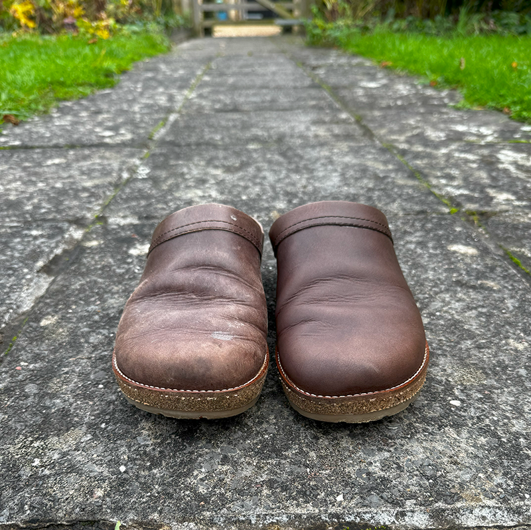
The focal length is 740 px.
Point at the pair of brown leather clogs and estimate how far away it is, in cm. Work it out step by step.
Position in the image: (314, 315)
Edge pixels: (120, 321), (417, 313)
Span in the image = √((417 - 120)² + (321 - 313)²) = 297 px
Real span ≈ 21.5 cm
Depth = focal length × real span / span in the image = 740 × 21.5 / 297 = 53.6 cm
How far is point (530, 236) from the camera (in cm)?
73.2
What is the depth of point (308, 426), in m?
0.503
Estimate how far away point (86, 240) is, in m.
0.750
